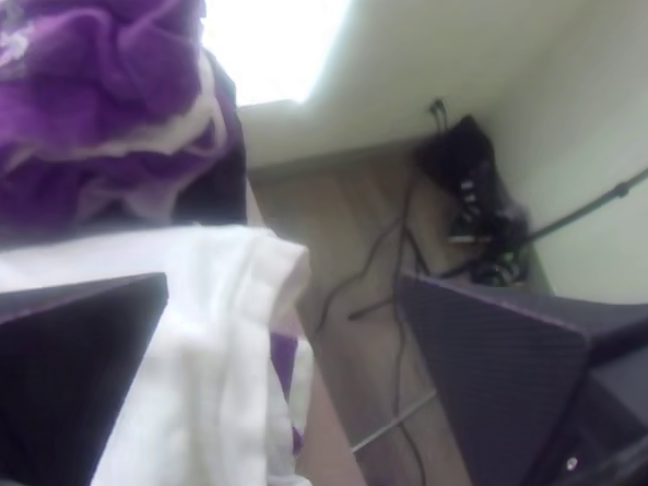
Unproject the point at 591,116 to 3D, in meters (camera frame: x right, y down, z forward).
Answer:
(0.974, -0.401, 1.035)

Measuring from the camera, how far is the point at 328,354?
128.6 centimetres

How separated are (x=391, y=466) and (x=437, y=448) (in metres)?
0.201

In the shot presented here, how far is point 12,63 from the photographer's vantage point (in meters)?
0.131

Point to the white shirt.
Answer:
(199, 319)

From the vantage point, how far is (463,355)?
80 millimetres

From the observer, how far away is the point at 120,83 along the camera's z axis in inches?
6.83

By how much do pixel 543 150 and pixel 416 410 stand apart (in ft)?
3.604

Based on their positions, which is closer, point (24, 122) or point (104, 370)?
point (104, 370)

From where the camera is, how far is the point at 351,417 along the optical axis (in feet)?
4.049

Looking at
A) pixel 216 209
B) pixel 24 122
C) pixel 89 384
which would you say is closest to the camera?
pixel 89 384

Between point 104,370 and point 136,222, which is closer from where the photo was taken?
point 104,370

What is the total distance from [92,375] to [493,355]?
0.271ft

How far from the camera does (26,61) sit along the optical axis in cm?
13.5

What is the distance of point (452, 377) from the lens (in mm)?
85

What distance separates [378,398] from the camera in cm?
128.1

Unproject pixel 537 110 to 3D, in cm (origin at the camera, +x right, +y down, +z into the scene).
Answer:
(85.2, -47.9, 123.8)

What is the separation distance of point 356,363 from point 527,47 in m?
1.274
